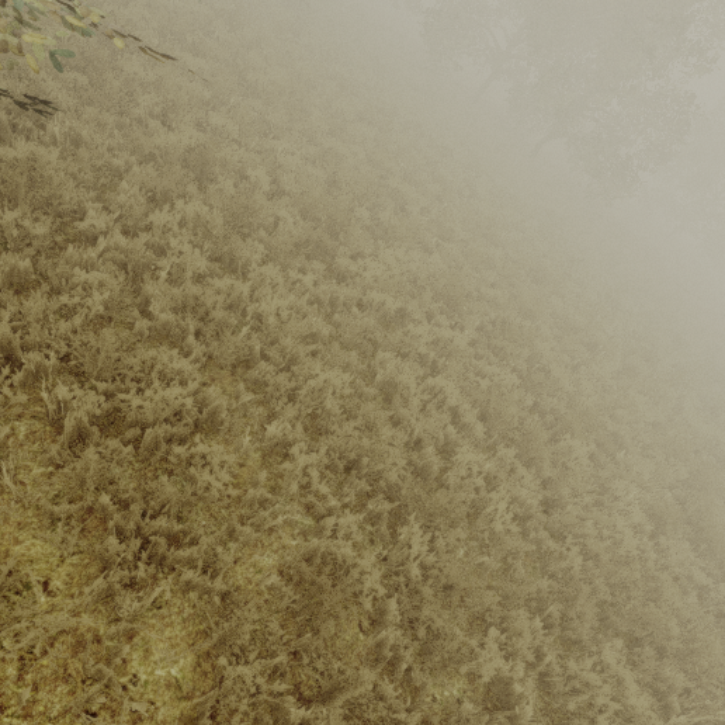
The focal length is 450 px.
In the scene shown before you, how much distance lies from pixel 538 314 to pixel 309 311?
5.90 meters

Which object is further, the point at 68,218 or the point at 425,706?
the point at 68,218

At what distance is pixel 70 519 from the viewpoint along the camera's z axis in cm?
362

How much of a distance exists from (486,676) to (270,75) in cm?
1282

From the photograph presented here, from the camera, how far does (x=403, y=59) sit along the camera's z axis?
24041 millimetres

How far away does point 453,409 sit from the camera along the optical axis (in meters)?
6.67

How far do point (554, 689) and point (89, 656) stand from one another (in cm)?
413

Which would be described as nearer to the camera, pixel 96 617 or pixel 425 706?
pixel 96 617

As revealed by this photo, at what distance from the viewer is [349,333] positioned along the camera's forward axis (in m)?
6.40

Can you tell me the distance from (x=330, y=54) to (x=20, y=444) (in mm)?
16940

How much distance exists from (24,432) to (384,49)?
25.9 m

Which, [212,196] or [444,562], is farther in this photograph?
[212,196]

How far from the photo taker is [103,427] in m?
4.19

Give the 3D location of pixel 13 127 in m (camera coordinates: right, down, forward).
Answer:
(-4.46, -3.02, 5.96)

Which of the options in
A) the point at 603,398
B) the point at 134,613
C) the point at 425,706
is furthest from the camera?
the point at 603,398

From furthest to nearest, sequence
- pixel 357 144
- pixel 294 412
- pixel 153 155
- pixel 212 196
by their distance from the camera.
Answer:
pixel 357 144 → pixel 153 155 → pixel 212 196 → pixel 294 412

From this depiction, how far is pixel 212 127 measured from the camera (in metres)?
8.23

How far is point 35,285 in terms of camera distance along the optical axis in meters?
4.79

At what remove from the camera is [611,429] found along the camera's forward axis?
838 cm

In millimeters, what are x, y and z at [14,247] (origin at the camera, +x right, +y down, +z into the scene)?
(-3620, -1201, 4882)

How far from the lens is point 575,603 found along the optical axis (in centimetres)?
506

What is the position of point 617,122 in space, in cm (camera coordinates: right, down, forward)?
(1374, -1287, 2324)

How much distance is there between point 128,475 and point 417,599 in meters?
2.82
